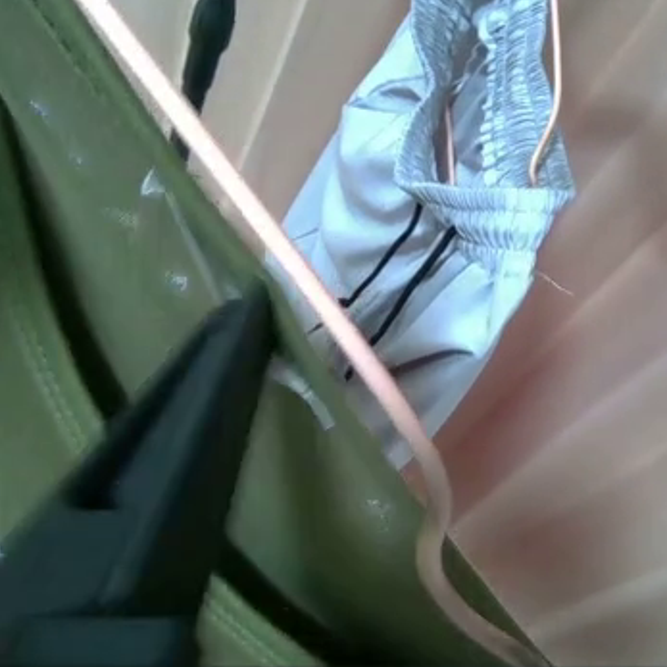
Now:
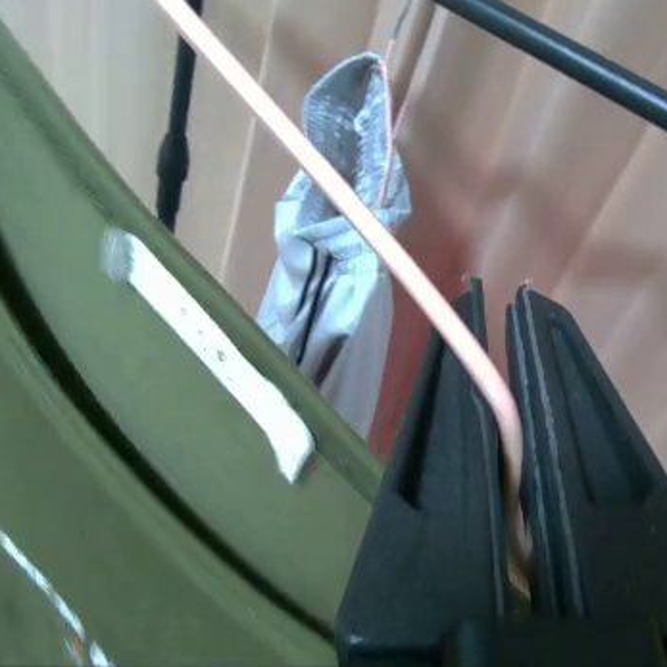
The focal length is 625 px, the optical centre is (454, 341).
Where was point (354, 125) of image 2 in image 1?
[477, 29]
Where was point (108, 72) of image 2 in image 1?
out of view
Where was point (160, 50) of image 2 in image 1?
out of view
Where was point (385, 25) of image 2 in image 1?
out of view
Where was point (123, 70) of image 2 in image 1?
out of view
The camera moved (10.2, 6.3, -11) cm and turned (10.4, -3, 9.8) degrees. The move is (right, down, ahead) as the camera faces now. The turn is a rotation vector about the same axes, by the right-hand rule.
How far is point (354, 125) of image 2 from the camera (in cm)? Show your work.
In image 1: (477, 29)
Lens distortion: small
Corrected for the turn = (477, 29) rotated by (-10.4, 3, -9.8) degrees = (466, 157)
Disparity in x = 466 − 354 = 112 px
Pixels from centre = 466 − 454 = 12 px
Depth = (focal length × move right − pixels from centre × move ahead) / disparity = (625 × 10.2 − 12 × (-11)) / 112 = (6375 − (-132)) / 112 = 6507 / 112 = 58.1 cm
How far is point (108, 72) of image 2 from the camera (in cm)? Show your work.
In image 1: out of view, so can't triangulate
Depth by eye ≈ 93.4 cm
